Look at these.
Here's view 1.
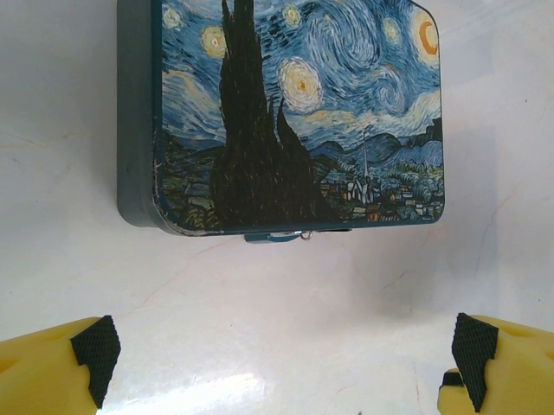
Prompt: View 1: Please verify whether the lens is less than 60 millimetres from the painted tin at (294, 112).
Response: No

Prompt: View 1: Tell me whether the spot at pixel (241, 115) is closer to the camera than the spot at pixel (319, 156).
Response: Yes

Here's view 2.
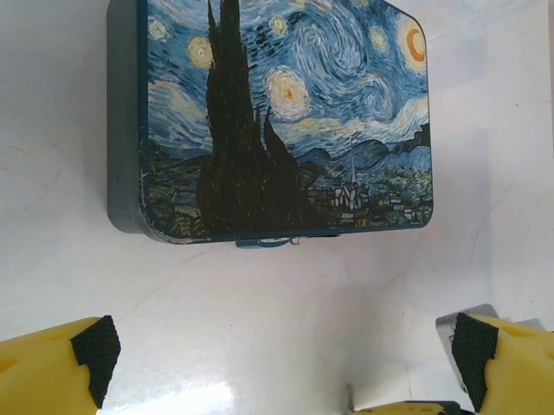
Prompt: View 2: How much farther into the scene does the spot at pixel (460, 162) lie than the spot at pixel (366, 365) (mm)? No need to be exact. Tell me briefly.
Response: The spot at pixel (460, 162) is 110 millimetres farther back.

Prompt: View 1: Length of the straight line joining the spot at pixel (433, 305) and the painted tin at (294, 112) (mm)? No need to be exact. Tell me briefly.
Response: Just about 273 millimetres.

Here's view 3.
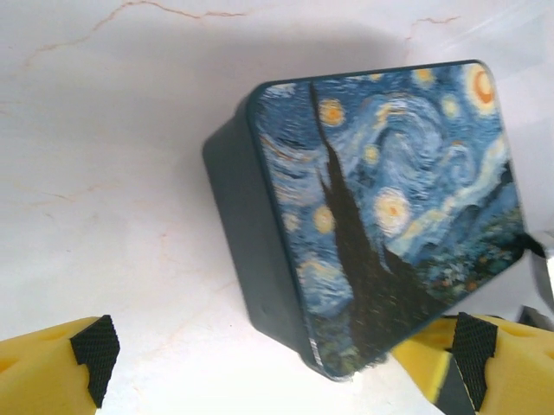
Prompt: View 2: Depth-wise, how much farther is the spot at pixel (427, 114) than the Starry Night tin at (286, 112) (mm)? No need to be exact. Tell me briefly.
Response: Roughly 65 millimetres farther from the camera.

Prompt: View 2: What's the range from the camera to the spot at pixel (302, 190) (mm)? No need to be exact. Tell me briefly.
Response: 148 millimetres, roughly.

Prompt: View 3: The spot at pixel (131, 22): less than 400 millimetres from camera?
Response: Yes

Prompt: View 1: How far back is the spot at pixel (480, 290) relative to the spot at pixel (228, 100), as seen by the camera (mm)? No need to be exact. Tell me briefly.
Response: The gap is 265 millimetres.

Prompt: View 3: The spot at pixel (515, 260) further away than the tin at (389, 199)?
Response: Yes

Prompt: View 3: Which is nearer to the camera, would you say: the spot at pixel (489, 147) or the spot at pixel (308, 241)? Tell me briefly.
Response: Pretty sure it's the spot at pixel (308, 241).

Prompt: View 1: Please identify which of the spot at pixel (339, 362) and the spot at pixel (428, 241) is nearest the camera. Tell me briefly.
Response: It looks like the spot at pixel (339, 362) is nearer.

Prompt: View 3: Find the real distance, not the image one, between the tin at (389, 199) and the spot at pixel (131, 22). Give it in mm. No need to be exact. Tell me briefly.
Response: 166 millimetres

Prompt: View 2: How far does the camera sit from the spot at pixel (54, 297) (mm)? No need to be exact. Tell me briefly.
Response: 154 millimetres.

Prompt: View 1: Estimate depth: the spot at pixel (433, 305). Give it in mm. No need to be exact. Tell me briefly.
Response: Roughly 329 millimetres from the viewpoint.

